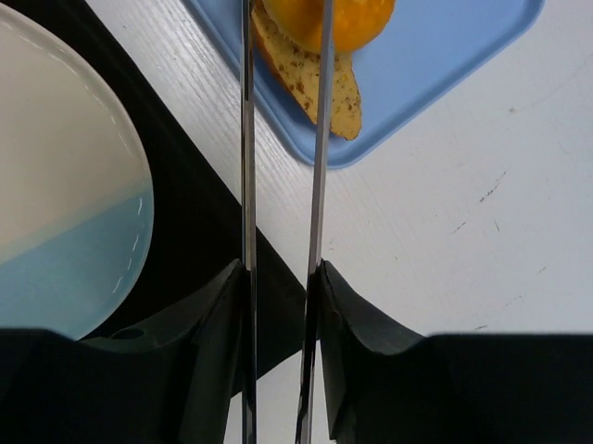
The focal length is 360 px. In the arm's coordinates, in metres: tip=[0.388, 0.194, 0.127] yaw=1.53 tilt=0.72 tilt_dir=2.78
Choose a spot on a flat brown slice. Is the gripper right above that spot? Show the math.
Flat brown slice: at (344, 102)
Where the gripper would land: (248, 222)
Gap right in the picture ≈ 0.059 m
Gap up in the picture ≈ 0.076 m
Picture right, in the arm's axes = (cos(yaw), sin(yaw)) = (cos(1.53), sin(1.53)) = (0.041, 0.999)
Picture up, in the arm's axes = (-sin(yaw), cos(yaw)) = (-0.999, 0.041)
Move = gap right * picture right + gap up * picture up = 0.059 * (0.041, 0.999) + 0.076 * (-0.999, 0.041) = (-0.074, 0.062) m
New position = tip + move = (0.388, 0.194) + (-0.074, 0.062) = (0.314, 0.256) m
Length of the move = sqrt((-0.074)^2 + 0.062^2) = 0.097 m
Lined up (within 0.02 m)? 0.097 >= 0.02, so no
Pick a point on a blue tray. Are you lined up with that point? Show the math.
Blue tray: at (445, 56)
Where the gripper would land: (248, 222)
Gap right in the picture ≈ 0.144 m
Gap up in the picture ≈ 0.114 m
Picture right, in the arm's axes = (cos(yaw), sin(yaw)) = (cos(1.53), sin(1.53)) = (0.041, 0.999)
Picture up, in the arm's axes = (-sin(yaw), cos(yaw)) = (-0.999, 0.041)
Move = gap right * picture right + gap up * picture up = 0.144 * (0.041, 0.999) + 0.114 * (-0.999, 0.041) = (-0.108, 0.149) m
New position = tip + move = (0.388, 0.194) + (-0.108, 0.149) = (0.280, 0.343) m
Length of the move = sqrt((-0.108)^2 + 0.149^2) = 0.184 m
Lined up (within 0.02 m)? 0.184 >= 0.02, so no
